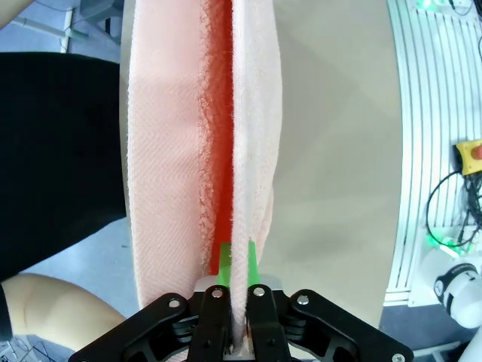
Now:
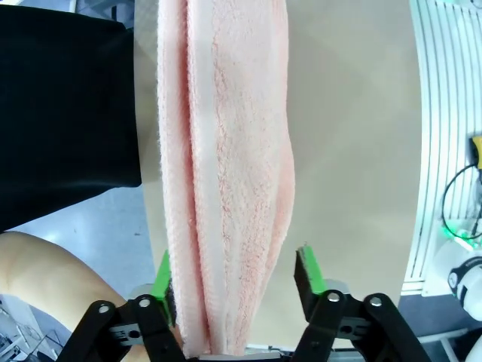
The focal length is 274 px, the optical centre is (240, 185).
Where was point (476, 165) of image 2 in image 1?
[460, 172]
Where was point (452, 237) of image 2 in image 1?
[437, 245]
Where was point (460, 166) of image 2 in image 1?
[444, 173]
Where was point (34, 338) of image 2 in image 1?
[21, 349]
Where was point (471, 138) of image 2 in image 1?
[454, 145]
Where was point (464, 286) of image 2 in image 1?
[450, 294]
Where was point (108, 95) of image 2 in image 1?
[92, 101]
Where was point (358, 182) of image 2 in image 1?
[335, 188]
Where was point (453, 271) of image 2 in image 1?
[438, 279]
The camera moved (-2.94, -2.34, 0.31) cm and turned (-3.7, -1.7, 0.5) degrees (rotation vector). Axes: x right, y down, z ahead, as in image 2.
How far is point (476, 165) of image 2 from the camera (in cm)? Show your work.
In image 1: (460, 172)
Lens distortion: too large to triangulate
Estimated depth ≈ 52.9 cm
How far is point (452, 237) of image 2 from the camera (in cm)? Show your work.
In image 1: (437, 245)
Lens distortion: too large to triangulate
Estimated depth ≈ 57.4 cm
